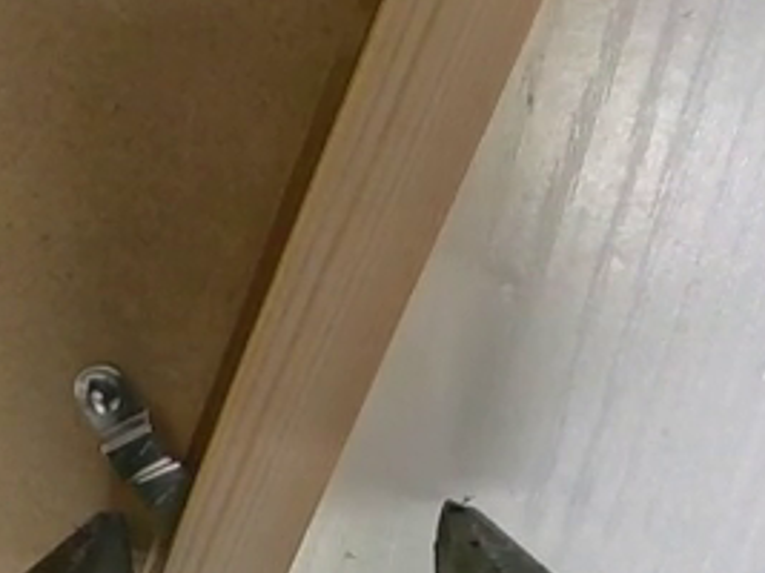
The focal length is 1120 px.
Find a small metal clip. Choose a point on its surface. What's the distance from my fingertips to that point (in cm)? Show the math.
Where the fingertips would meet: pixel (285, 534), depth ≈ 14.9 cm
Small metal clip: pixel (110, 402), depth ≈ 14.7 cm
Ahead = object depth − fingertip depth = 14.7 − 14.9 = -0.2 cm
Right of the fingertips ≈ -2.3 cm
Down from the fingertips ≈ -1.8 cm
Straight-line distance = √(ahead² + right² + down²) = √((-0.2)² + (-2.3)² + (-1.8)²) = 2.9 cm
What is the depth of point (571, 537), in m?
0.160
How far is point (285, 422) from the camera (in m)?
0.145
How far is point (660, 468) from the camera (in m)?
0.155
